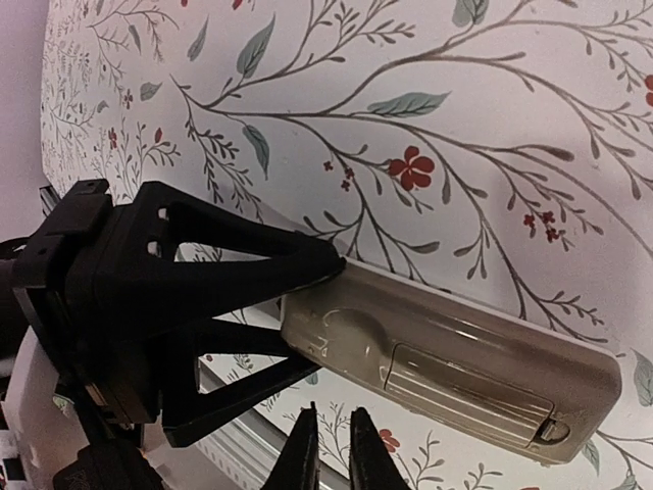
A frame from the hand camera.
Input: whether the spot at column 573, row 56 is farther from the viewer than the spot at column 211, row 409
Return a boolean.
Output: false
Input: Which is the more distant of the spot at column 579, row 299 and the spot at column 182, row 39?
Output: the spot at column 182, row 39
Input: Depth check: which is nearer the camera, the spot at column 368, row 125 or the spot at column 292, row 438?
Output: the spot at column 292, row 438
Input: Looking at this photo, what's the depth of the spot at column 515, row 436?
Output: 9.0 cm
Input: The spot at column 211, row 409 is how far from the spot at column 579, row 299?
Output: 13.9 cm
